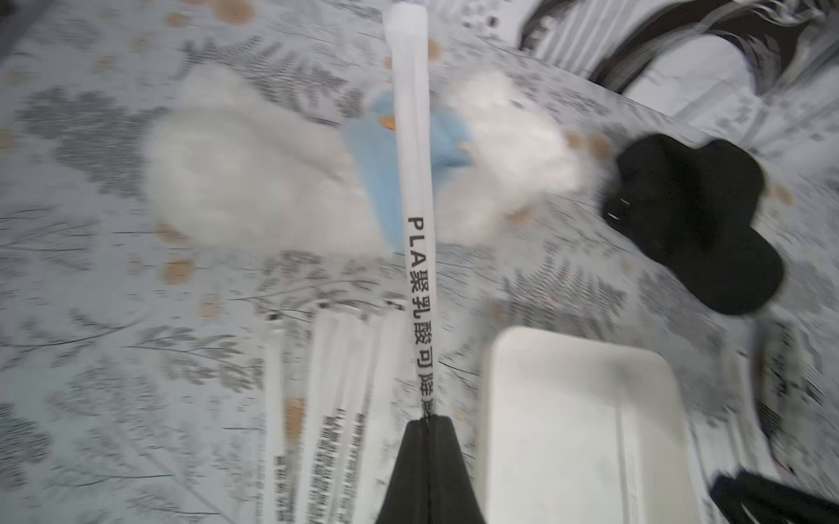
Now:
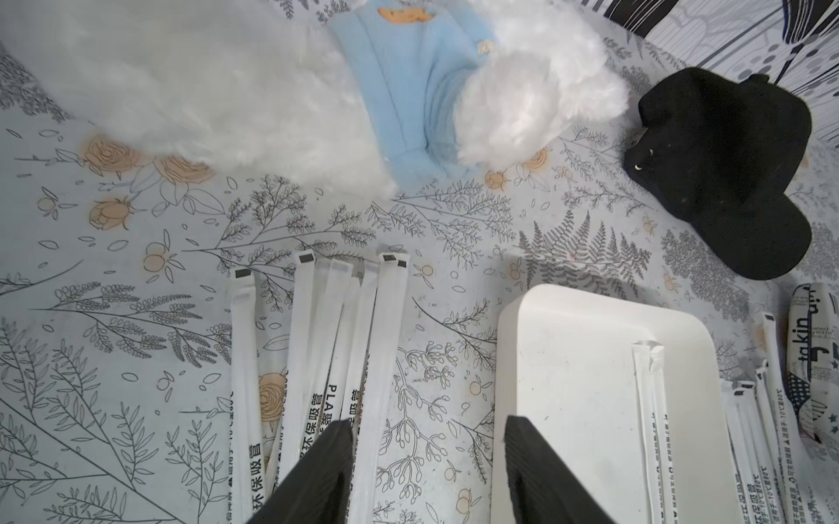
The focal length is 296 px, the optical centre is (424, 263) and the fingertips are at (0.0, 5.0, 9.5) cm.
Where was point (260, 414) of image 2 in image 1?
[284, 432]
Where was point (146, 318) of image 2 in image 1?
[201, 353]
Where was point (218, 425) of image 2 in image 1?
[252, 439]
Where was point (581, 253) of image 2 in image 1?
[560, 294]
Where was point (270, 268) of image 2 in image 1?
[294, 313]
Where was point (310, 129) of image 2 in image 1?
[329, 223]
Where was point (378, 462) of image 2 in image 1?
[377, 475]
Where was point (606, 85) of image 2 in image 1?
[562, 168]
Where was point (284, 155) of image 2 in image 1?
[310, 241]
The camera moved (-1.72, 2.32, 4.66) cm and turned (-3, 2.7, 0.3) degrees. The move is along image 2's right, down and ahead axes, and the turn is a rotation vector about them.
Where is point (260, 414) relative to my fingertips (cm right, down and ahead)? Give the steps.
In image 1: (284, 432)
Lens distortion: small
Corrected for the turn = (284, 432) rotated by (3, -2.7, -0.3) degrees = (272, 416)
Disparity in x = 272 - 260 = 12 px
Pixels from centre = 272 - 424 = -152 px
Depth = (focal length · move right - pixels from centre · move ahead) / disparity = (296 · (-1.72) - (-152) · 4.66) / 12 = (-509.12 - (-708.32)) / 12 = 199.2 / 12 = 16.6 cm
Right of the camera ≈ -9.2 cm
Down from the camera ≈ 7.9 cm
From the fingertips = (right, down, depth) - fingertips = (-9.2, 7.9, 16.6) - (0.0, 5.0, 9.5) = (-9.2, 2.9, 7.1) cm
Would the fingertips close on that exact spot? no
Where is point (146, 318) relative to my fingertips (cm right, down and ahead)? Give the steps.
In image 1: (201, 353)
Lens distortion: small
Corrected for the turn = (201, 353) rotated by (3, -2.7, -0.3) degrees = (182, 341)
Disparity in x = 182 - 146 = 36 px
Pixels from centre = 182 - 424 = -242 px
Depth = (focal length · move right - pixels from centre · move ahead) / disparity = (296 · (-1.72) - (-242) · 4.66) / 36 = (-509.12 - (-1127.72)) / 36 = 618.6 / 36 = 17.2 cm
Right of the camera ≈ -16.2 cm
Down from the camera ≈ 3.0 cm
From the fingertips = (right, down, depth) - fingertips = (-16.2, 3.0, 17.2) - (0.0, 5.0, 9.5) = (-16.2, -2.0, 7.7) cm
Would the fingertips close on that exact spot? no
